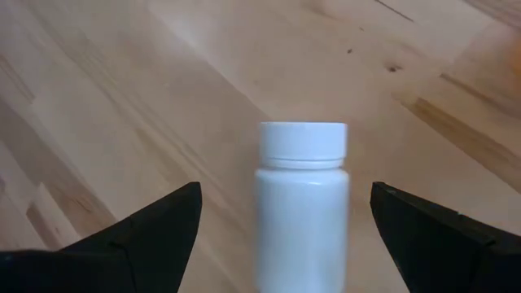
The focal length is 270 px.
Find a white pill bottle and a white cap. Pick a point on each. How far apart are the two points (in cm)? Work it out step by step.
White pill bottle: at (301, 176), depth ≈ 9.5 cm
White cap: at (294, 141), depth ≈ 9.7 cm
Offset across the image ≈ 1.3 cm
Depth offset = 9.7 - 9.5 = 0.2 cm
Total distance = √(offset across the image² + depth offset²) = √(1.3² + 0.2²) = 1.3 cm
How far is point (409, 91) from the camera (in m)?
0.11
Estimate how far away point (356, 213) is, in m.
0.12
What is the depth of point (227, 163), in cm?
15.1
